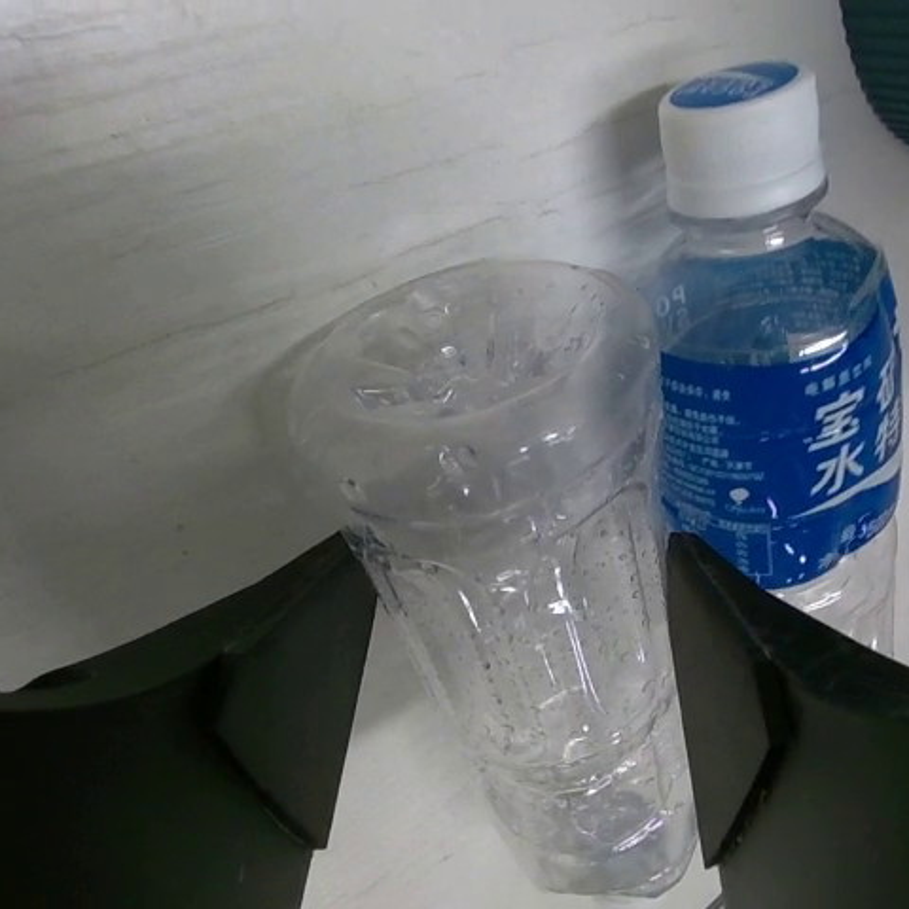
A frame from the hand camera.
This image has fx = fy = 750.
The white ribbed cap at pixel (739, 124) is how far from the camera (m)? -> 0.133 m
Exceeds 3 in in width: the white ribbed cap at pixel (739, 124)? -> No
